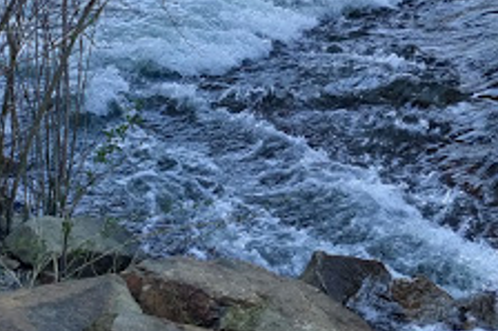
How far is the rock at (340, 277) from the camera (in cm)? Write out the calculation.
Edge pixels: (302, 272), (388, 285)
Physical span ≈ 36.9 cm
Span in the image = √((388 − 302)² + (285 − 272)²) = 87 px
Focal length ≈ 770 px
Distance from the camera = focal length × physical span / span in the image = 770 × 36.9 / 87 = 326.6 cm
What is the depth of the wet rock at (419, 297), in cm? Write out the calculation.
Edge pixels: (390, 300), (456, 300)
Physical span ≈ 27.3 cm
Span in the image = 456 − 390 = 66 px
Distance from the camera = focal length × physical span / span in the image = 770 × 27.3 / 66 = 318.5 cm
